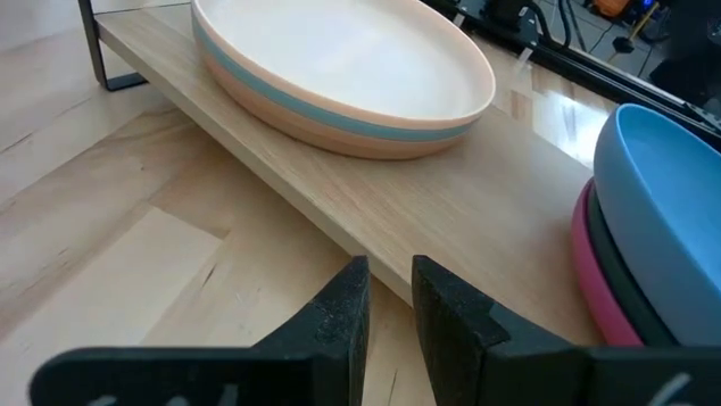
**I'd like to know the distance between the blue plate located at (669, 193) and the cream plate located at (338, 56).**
0.224 metres

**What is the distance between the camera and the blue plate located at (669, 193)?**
0.224 metres

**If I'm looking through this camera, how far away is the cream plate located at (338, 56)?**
0.240 metres

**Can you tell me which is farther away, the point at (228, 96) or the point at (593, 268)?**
The point at (228, 96)

